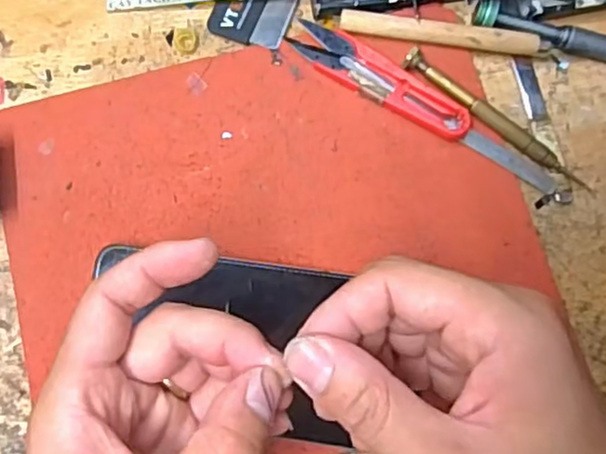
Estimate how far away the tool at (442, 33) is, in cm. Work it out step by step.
Edges: (338, 20), (546, 49)
True size across the line of sight ≈ 10.9 cm
Apparent size = √((546 − 338)² + (49 − 20)²) = 210 px
Focal length ≈ 660 px
Depth = focal length × true size / apparent size = 660 × 10.9 / 210 = 34.3 cm
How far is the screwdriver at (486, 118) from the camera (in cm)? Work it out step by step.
Edges: (407, 55), (592, 193)
True size across the line of sight ≈ 11.7 cm
Apparent size = √((592 − 407)² + (193 − 55)²) = 231 px
Depth = focal length × true size / apparent size = 660 × 11.7 / 231 = 33.4 cm
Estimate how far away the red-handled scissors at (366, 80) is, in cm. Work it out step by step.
Edges: (291, 28), (468, 132)
True size across the line of sight ≈ 10.5 cm
Apparent size = √((468 − 291)² + (132 − 28)²) = 205 px
Depth = focal length × true size / apparent size = 660 × 10.5 / 205 = 33.8 cm
